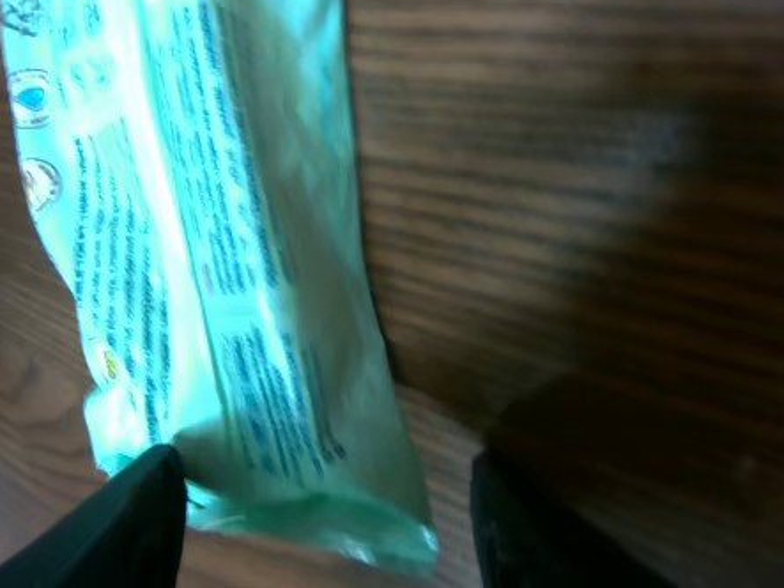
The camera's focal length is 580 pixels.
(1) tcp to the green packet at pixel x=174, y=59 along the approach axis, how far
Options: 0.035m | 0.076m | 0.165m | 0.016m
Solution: 0.016m
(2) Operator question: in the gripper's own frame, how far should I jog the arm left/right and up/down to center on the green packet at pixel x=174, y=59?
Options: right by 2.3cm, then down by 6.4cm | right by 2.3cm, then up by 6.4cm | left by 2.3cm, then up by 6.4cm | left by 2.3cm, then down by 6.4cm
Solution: left by 2.3cm, then up by 6.4cm
